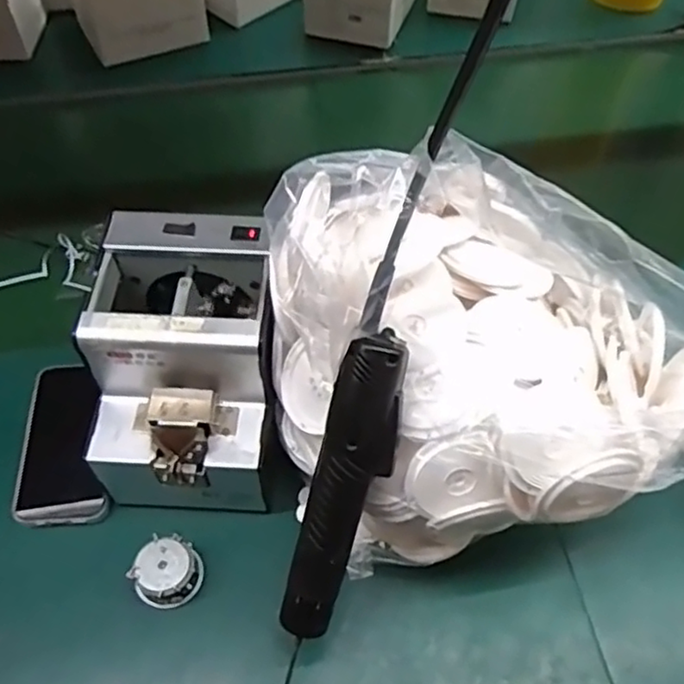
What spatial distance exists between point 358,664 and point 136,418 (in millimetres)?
237

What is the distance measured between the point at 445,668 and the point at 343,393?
0.715 feet

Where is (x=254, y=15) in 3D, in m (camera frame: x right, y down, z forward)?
(-0.119, -0.429, 0.966)

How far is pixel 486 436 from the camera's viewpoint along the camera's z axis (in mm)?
383

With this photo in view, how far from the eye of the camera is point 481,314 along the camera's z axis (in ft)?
1.443

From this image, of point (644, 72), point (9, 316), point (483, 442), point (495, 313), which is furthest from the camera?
point (644, 72)

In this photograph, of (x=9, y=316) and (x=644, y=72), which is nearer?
(x=9, y=316)

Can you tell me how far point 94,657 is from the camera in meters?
0.461

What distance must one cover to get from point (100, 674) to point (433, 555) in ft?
0.841

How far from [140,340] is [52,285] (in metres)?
0.302

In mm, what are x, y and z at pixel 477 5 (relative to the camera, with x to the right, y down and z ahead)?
(181, -440, 966)

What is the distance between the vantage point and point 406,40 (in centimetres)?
96.0

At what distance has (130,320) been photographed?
452 mm

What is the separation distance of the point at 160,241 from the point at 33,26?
0.604m

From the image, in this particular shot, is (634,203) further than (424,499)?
Yes

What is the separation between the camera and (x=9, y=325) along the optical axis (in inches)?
27.50

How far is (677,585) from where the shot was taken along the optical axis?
1.570 feet

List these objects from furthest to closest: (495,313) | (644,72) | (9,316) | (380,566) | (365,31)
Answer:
(644,72) → (365,31) → (9,316) → (380,566) → (495,313)

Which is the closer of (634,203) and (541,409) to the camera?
(541,409)

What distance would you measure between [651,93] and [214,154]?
64.8 cm

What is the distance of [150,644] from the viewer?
465 mm

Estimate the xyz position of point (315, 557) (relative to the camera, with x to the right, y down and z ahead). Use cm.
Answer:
(-1.7, 13.6, 40.2)

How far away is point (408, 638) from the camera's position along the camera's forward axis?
0.458m
